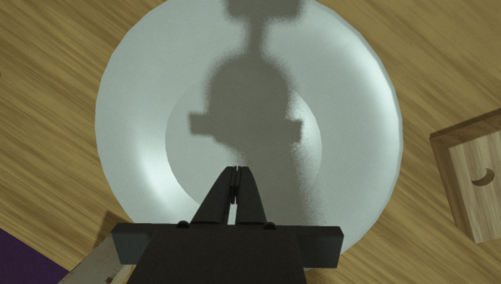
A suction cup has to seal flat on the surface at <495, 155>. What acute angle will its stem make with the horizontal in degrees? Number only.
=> 90
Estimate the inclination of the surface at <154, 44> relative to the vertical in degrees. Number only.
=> 66
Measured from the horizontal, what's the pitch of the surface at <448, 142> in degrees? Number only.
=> 90
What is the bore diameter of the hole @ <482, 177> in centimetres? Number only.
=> 1.5
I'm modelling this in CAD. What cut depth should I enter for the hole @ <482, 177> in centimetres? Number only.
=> 0.6
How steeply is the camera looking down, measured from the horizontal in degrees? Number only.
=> 71
